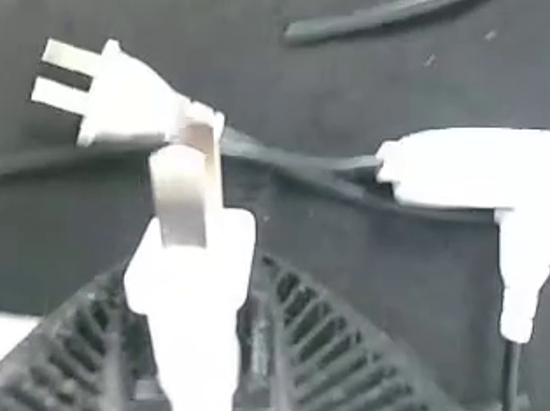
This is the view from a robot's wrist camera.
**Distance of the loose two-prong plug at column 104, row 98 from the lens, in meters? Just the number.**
0.212

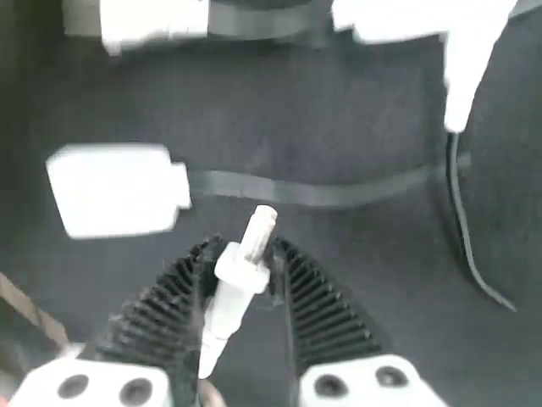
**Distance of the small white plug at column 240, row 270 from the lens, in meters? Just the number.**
0.114

